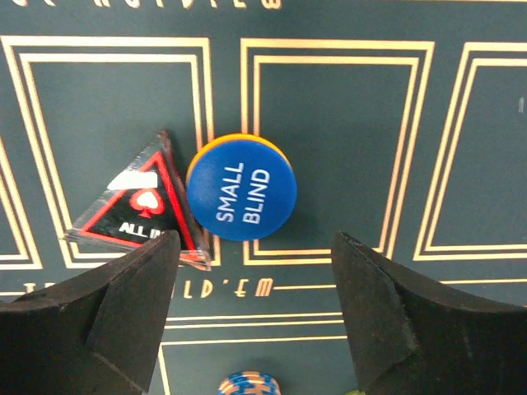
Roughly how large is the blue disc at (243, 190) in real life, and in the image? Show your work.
Real span ≈ 4.9 cm
Opposite edges: (187, 190), (296, 190)
Span in the image = 296 - 187 = 109 px
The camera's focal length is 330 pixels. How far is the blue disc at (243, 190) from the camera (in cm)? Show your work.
Distance = focal length * real span / span in the image = 330 * 4.9 / 109 = 14.8 cm
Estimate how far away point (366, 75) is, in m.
0.135
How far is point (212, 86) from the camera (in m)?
0.133
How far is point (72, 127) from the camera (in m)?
0.137
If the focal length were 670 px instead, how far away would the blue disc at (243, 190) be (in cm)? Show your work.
Distance = focal length * real span / span in the image = 670 * 4.9 / 109 = 30.1 cm
